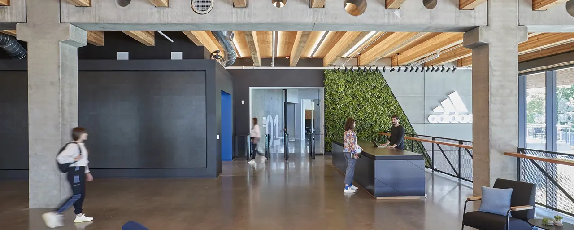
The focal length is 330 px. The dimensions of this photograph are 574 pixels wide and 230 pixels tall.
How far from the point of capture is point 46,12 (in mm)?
4938

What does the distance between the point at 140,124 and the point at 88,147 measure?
125 centimetres

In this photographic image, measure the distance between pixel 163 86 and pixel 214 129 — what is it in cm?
152

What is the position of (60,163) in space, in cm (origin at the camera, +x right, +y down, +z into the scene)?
(-279, 59, 413)

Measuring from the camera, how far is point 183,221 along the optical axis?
4.51 metres

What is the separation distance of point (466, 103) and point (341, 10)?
8.75m

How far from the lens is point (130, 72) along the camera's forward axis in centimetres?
762

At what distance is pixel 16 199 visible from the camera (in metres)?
5.70

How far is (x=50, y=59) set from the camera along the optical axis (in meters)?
4.98

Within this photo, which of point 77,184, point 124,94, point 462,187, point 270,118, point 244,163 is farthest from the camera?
point 270,118

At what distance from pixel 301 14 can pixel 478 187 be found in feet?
12.3

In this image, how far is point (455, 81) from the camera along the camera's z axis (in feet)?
38.2

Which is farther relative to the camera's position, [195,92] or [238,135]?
[238,135]

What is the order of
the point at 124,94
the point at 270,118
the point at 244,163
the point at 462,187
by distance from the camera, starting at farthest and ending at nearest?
1. the point at 270,118
2. the point at 244,163
3. the point at 124,94
4. the point at 462,187

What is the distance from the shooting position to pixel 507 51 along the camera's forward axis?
4.98 meters

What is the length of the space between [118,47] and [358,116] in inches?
294

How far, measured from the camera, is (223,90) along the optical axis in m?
9.02

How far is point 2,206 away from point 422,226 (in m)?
6.28

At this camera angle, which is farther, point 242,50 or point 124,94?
point 242,50

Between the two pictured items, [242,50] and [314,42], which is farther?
[242,50]

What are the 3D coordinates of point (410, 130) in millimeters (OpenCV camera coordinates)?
(4250, 534, 11562)

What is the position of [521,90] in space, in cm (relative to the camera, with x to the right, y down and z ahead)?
(749, -78, 1068)

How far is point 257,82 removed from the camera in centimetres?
1130
